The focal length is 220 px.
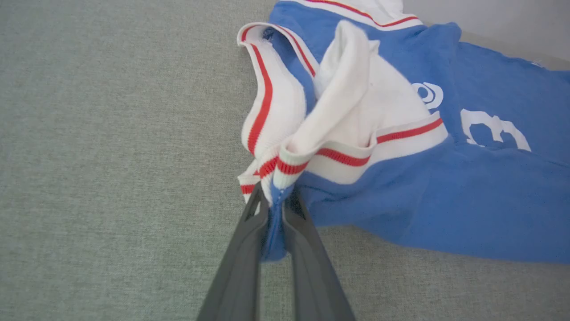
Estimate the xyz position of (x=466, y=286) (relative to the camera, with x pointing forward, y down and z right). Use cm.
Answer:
(14.5, 9.2, 12.6)

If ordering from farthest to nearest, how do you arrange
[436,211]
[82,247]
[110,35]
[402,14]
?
[402,14], [110,35], [436,211], [82,247]

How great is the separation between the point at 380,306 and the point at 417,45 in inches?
9.72

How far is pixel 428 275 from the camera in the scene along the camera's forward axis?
5.67 inches

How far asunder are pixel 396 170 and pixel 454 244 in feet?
0.232

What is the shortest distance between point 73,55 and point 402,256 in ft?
0.972

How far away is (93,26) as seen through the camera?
0.188 m

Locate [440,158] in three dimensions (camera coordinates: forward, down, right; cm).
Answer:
(16.0, 0.3, 11.6)

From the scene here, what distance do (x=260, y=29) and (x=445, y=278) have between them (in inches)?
9.41

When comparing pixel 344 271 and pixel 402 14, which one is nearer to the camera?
pixel 344 271

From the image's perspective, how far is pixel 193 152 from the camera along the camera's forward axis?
0.492 ft

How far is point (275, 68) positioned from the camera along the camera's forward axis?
0.158 metres

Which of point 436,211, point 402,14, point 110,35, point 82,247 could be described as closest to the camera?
point 82,247

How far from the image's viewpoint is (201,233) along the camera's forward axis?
132 millimetres

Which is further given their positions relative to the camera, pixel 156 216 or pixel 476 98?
pixel 476 98

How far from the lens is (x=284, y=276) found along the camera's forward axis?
0.132 metres

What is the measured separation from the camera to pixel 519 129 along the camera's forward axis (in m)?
0.204

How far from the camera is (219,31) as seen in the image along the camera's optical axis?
20.7 centimetres

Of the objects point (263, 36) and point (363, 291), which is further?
point (263, 36)

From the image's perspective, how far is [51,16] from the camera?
0.188 metres

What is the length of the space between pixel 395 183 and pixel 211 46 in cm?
18.8

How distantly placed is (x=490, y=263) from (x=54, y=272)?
0.929ft

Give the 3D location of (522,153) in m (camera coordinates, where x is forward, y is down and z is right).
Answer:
(0.183, -0.001, 0.211)
